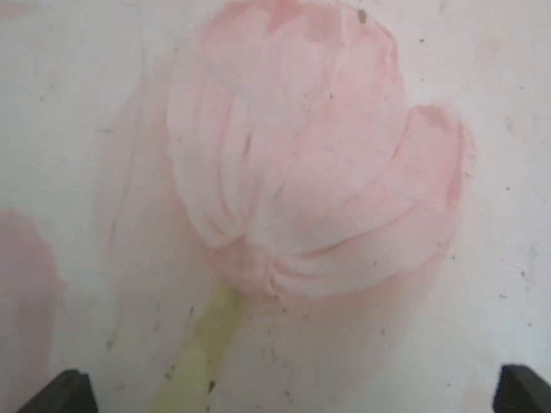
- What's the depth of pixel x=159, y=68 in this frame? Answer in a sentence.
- Pixel x=159, y=68 has a depth from the camera of 13.3 cm.
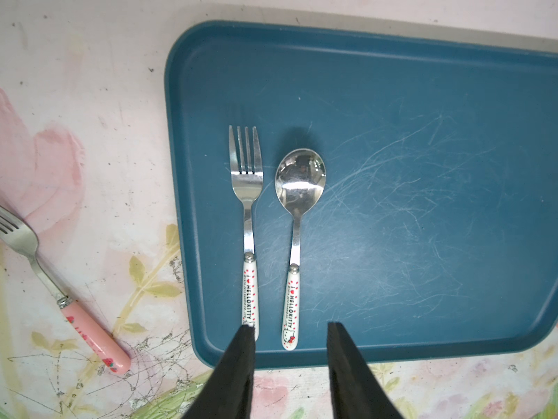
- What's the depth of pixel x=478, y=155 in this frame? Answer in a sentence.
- Pixel x=478, y=155 has a depth from the camera of 17.8 cm.
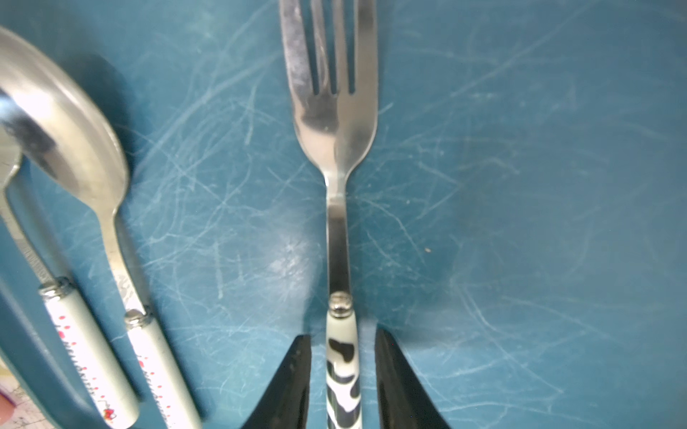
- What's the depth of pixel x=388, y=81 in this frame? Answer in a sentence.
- Pixel x=388, y=81 has a depth from the camera of 7.0 cm.
